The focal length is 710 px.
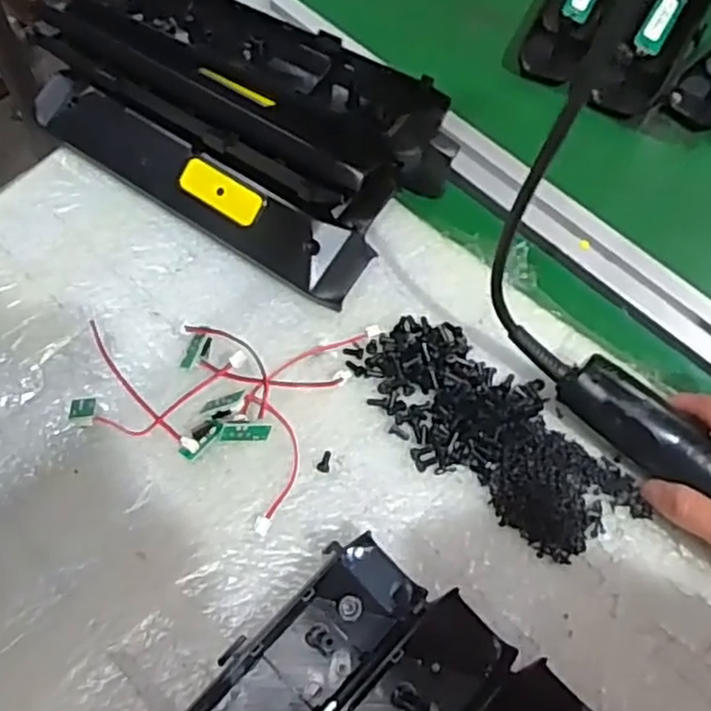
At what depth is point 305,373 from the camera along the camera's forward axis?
440 mm

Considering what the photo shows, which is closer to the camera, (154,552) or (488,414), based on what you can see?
(154,552)

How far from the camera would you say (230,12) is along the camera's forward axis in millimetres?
487

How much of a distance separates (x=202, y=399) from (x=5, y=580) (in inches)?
5.88

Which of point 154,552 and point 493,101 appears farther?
point 493,101

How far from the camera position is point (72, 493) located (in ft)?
1.295

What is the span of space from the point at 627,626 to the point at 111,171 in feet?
1.445

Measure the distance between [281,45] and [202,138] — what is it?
8.6 cm

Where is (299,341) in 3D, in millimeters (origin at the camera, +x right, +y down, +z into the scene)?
(-36, -9, 449)

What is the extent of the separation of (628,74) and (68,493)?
0.511 meters

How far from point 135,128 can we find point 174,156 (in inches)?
1.40

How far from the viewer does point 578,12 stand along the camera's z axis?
0.597 m

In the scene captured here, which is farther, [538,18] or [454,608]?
[538,18]

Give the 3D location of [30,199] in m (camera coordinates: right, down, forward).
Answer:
(-0.234, -0.112, 0.497)

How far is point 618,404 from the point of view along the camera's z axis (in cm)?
40.2

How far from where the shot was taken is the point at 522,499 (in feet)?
1.332

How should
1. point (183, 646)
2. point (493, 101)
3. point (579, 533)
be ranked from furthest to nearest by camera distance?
point (493, 101) → point (579, 533) → point (183, 646)

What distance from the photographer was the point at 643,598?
15.44 inches

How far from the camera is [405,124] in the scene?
1.483 ft

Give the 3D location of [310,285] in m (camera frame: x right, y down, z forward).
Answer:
(-0.029, -0.044, 0.451)

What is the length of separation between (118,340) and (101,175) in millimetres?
135

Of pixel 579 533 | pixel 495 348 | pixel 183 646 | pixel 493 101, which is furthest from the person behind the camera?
pixel 493 101

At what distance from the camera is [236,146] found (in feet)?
1.493
